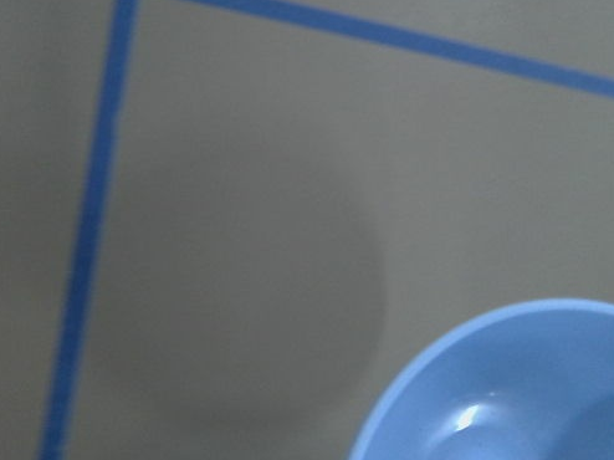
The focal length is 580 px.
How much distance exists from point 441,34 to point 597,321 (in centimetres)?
16.9

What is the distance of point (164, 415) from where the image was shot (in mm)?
252

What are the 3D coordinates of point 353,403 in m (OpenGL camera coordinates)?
(0.022, -0.083, -0.276)

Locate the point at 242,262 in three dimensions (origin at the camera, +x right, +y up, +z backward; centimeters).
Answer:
(-2.9, -1.5, -26.3)

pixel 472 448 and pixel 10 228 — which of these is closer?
pixel 472 448

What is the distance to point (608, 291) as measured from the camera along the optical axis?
1.033ft

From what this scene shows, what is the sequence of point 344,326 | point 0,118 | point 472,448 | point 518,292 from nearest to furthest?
point 472,448 → point 0,118 → point 344,326 → point 518,292

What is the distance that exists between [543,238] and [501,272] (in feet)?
0.100

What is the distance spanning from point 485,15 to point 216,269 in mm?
185

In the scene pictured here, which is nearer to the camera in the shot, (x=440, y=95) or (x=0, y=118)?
(x=0, y=118)

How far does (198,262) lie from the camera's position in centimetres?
25.7

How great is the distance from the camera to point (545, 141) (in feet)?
1.001

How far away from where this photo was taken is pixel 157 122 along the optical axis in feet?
0.832

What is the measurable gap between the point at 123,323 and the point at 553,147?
0.762 ft

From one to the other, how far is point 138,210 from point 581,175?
0.747 feet

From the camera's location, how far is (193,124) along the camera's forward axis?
0.845 ft

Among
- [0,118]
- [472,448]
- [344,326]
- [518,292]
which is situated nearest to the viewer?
[472,448]

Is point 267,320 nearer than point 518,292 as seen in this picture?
Yes

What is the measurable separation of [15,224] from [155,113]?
0.075 meters

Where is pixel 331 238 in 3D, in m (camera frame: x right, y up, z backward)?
(0.011, -0.004, -0.274)

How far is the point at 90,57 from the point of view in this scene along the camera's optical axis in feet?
0.809

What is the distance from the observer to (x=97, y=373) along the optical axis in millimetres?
246

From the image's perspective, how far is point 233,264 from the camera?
26.1cm
